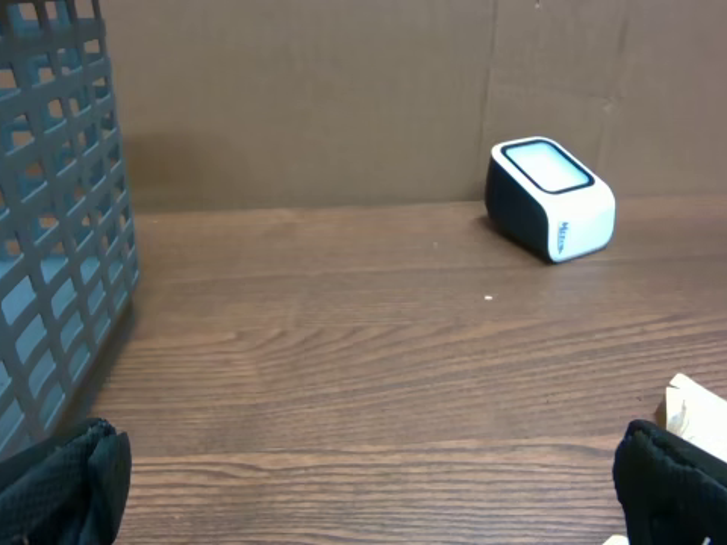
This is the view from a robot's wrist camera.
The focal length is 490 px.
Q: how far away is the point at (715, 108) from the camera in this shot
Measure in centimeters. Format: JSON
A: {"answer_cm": 57.4}
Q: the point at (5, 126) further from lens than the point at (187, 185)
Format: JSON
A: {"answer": false}
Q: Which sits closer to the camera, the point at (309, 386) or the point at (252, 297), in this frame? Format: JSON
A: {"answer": "point at (309, 386)"}
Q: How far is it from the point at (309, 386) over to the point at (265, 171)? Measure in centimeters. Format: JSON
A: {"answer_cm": 34.0}
